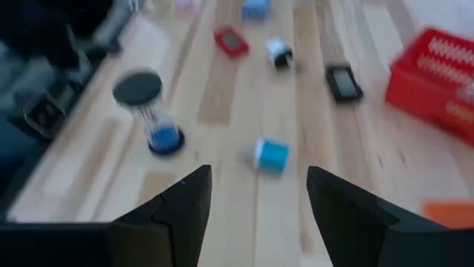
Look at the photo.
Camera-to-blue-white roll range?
257 millimetres.
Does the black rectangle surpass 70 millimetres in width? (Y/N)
N.
